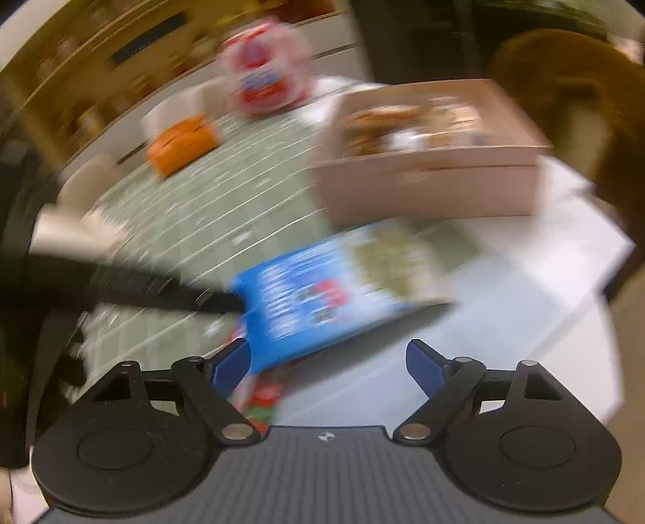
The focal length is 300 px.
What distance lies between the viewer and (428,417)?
0.198 feet

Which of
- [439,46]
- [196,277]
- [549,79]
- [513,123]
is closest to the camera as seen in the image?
[513,123]

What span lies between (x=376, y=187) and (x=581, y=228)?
0.192 m

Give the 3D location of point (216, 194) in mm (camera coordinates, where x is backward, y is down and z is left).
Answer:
(-418, -115, 164)

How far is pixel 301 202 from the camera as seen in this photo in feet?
1.071

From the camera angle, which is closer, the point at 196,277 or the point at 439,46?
the point at 196,277

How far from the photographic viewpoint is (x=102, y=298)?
100 millimetres

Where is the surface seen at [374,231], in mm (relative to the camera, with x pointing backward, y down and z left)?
(-230, -31, -38)

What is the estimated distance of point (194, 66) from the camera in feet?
3.952

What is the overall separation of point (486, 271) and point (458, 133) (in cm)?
12.3

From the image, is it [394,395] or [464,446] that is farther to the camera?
[394,395]

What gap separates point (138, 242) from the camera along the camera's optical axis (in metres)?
0.416

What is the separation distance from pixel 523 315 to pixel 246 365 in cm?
17.5

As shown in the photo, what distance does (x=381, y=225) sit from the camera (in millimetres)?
234

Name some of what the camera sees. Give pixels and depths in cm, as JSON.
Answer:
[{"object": "box", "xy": [427, 189], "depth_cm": 22.7}, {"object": "blue bag", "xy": [322, 298], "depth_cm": 19.8}]

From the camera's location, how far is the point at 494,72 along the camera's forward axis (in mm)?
512

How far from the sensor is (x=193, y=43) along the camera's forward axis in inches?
44.43

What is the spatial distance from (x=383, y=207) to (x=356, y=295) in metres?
0.093
